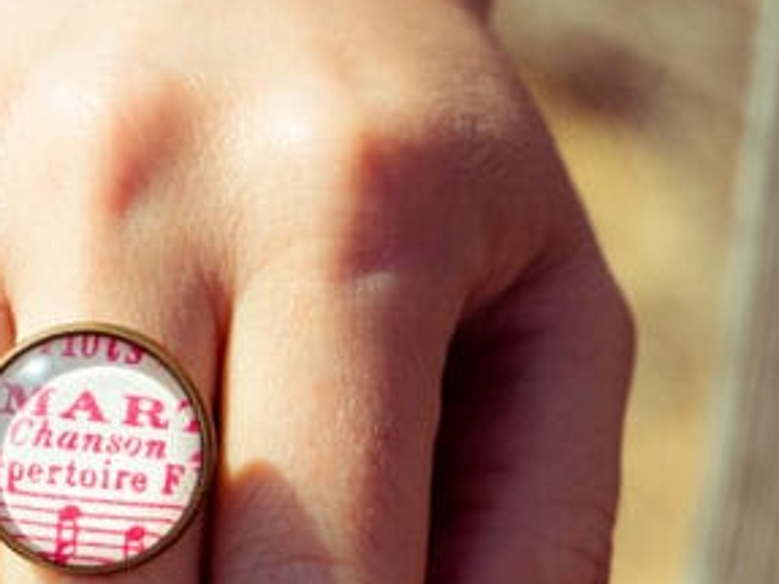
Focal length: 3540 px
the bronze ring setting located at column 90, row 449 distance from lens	11.8 inches
